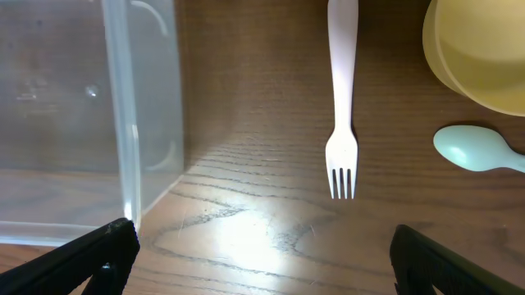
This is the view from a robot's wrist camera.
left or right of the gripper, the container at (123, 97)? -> left
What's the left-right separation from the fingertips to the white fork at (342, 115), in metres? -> right by 0.06 metres
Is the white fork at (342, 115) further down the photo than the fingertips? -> no
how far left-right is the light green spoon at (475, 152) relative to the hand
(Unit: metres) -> right by 0.16 metres
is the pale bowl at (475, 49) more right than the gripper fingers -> yes
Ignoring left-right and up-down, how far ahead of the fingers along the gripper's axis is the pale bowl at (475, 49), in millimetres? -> 133 millimetres
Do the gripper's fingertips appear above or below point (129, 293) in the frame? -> above
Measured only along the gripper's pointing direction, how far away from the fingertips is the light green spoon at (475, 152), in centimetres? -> 11 centimetres
